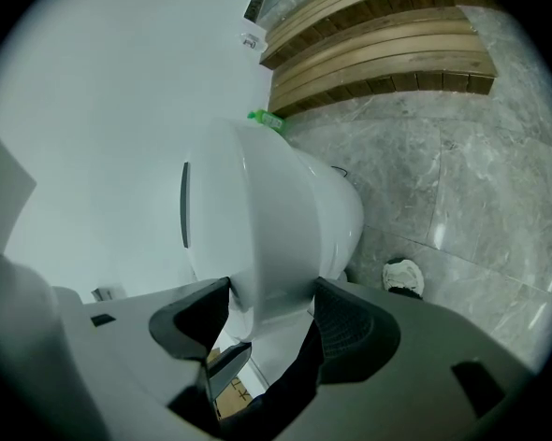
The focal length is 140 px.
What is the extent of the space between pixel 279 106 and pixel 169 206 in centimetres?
74.7

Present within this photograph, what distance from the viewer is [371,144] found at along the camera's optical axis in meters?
0.419

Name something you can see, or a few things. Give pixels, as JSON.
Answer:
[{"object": "white shoe", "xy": [402, 277]}, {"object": "lid", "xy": [251, 219]}]

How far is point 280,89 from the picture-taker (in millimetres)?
600

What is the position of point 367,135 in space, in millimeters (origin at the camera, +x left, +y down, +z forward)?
(-343, -312, 425)

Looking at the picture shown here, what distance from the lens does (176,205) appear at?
1.877ft

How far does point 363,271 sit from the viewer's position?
1.578ft

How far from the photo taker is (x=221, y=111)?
1.841ft

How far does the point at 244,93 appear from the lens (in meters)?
0.593

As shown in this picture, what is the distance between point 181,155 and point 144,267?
0.586 metres

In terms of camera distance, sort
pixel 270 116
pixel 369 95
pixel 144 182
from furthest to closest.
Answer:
pixel 270 116
pixel 144 182
pixel 369 95

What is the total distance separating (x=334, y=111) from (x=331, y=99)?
5.5 centimetres

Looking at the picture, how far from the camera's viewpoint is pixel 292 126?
69.7cm

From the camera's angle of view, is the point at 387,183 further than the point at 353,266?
No

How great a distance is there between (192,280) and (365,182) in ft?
3.210

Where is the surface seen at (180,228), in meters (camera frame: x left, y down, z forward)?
(0.468, 0.044, 0.611)

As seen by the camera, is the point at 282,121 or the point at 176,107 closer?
the point at 176,107

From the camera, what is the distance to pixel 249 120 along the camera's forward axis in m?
0.647
